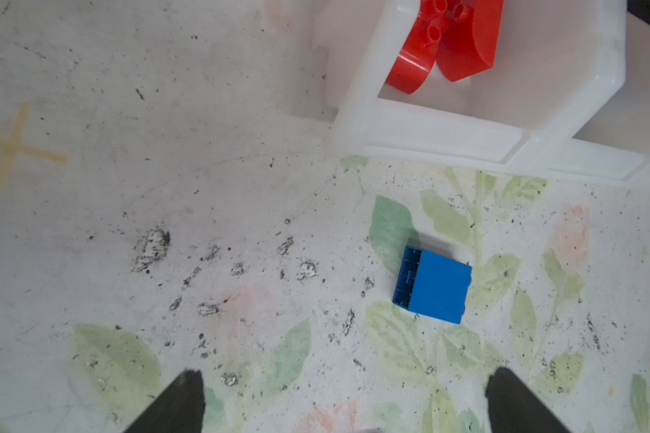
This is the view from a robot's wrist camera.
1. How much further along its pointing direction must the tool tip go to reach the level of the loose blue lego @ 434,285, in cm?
approx. 9.3 centimetres
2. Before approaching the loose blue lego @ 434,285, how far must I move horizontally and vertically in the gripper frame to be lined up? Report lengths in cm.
right: 4.6 centimetres; down: 4.9 centimetres
